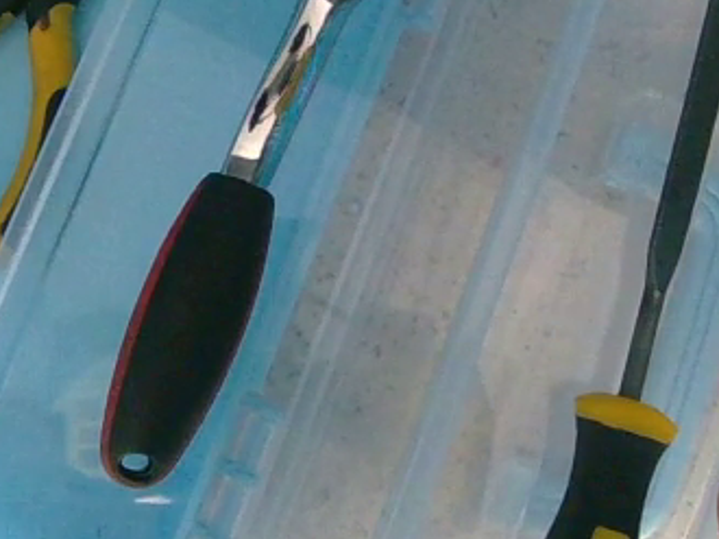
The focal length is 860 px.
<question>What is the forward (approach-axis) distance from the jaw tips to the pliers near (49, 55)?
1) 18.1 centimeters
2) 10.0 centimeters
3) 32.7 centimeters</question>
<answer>1</answer>
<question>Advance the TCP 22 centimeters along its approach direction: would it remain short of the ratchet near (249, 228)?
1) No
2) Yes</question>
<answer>1</answer>
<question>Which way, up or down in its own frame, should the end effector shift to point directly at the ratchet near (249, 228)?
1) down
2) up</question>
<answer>1</answer>
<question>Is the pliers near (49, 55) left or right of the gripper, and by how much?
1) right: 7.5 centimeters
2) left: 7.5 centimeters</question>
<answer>2</answer>
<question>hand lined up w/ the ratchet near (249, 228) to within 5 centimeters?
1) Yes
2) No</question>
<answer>1</answer>
